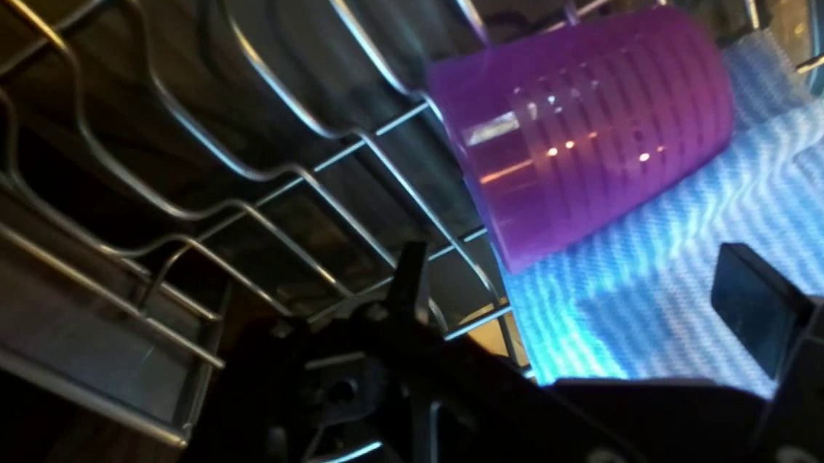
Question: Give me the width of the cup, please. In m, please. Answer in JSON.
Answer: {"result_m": 0.062}

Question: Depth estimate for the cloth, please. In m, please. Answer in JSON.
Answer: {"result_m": 0.183}

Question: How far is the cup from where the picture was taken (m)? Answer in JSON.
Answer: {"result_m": 0.156}

